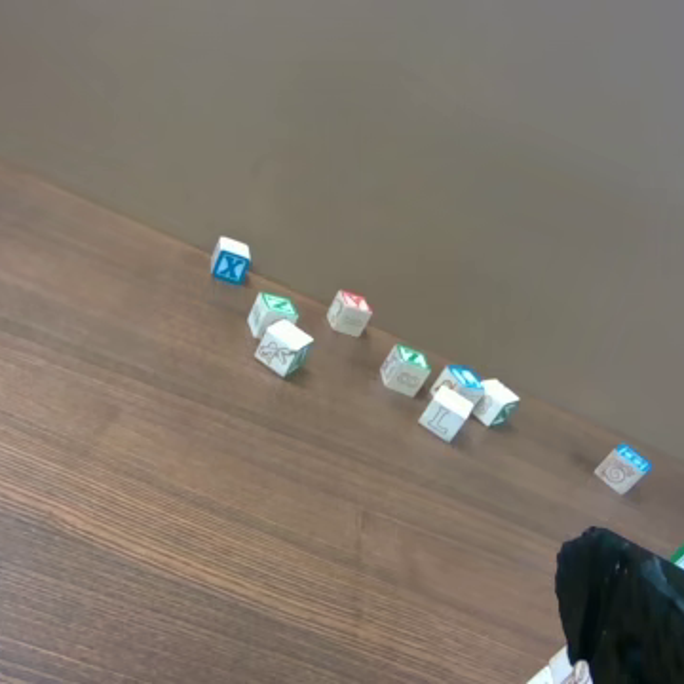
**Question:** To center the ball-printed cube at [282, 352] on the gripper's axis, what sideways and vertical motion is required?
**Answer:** Move the gripper 0.3 cm right and 14.3 cm down.

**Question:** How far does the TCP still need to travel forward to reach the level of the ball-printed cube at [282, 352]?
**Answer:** 35.4 cm in the pointing direction.

